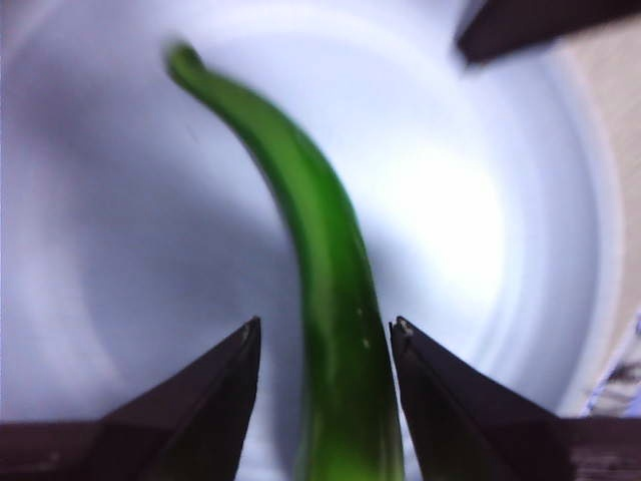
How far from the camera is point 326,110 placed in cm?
19.1

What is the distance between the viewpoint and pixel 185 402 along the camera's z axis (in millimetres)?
85

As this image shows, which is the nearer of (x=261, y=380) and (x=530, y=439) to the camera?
(x=530, y=439)

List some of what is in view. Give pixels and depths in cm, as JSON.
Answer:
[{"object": "pepper", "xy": [321, 241], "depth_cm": 16.3}]

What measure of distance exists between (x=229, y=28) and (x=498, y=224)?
13.3 centimetres

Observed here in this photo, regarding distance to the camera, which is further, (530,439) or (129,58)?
(129,58)

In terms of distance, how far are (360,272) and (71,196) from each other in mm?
100

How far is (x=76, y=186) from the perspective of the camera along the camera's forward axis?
153mm

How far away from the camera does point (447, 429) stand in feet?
0.297

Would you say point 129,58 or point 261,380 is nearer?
point 129,58

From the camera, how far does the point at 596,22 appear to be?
0.392 ft

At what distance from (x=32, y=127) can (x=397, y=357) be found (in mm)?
134

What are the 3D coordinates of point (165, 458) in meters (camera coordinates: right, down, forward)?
(-0.025, 0.034, 0.072)

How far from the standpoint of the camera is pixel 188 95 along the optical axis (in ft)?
0.598

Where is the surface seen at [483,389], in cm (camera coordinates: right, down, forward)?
(3.0, 2.9, 8.8)

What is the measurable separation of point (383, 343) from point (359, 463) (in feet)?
0.120

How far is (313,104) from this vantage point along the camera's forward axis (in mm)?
193

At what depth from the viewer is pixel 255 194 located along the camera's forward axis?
0.631 feet
